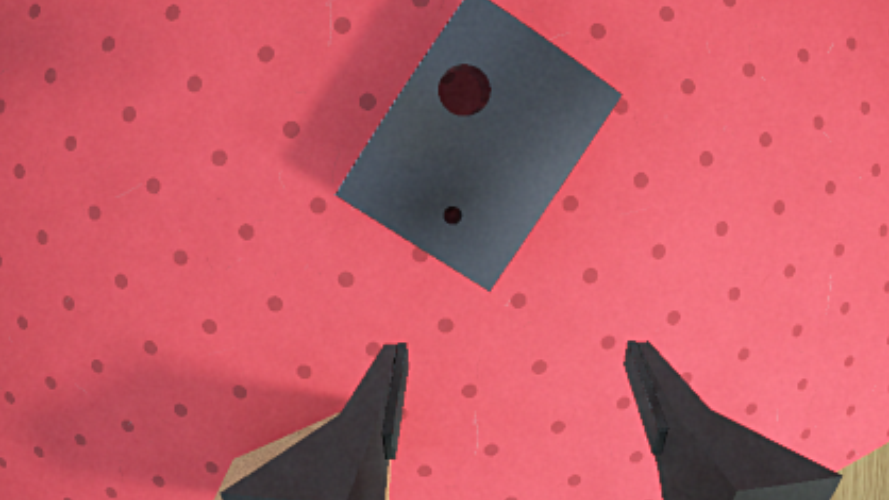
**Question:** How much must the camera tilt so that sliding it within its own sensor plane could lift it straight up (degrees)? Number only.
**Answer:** 78

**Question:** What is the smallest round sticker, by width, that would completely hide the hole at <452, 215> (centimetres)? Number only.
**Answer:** 0.9

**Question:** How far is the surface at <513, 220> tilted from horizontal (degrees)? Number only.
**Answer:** 0

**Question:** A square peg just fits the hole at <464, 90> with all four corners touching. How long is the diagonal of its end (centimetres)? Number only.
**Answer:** 2.5

